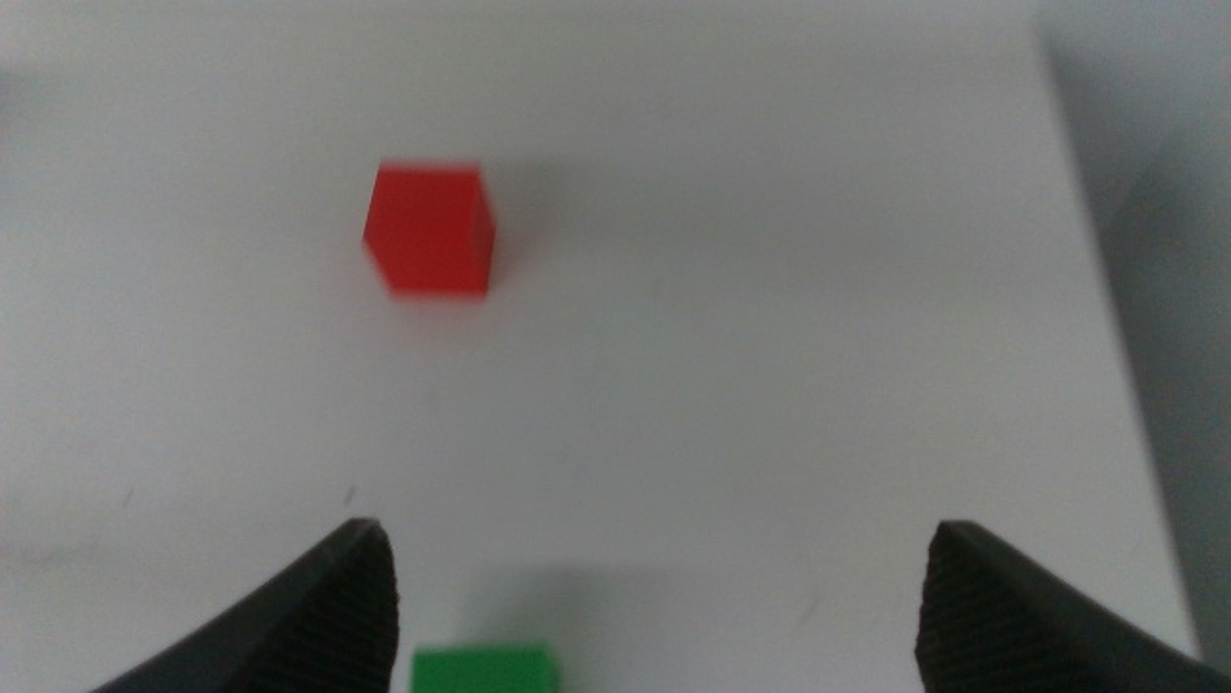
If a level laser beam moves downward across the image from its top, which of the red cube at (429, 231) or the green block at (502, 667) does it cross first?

the red cube

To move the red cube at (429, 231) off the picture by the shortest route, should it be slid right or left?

left

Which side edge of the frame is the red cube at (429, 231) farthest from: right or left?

right

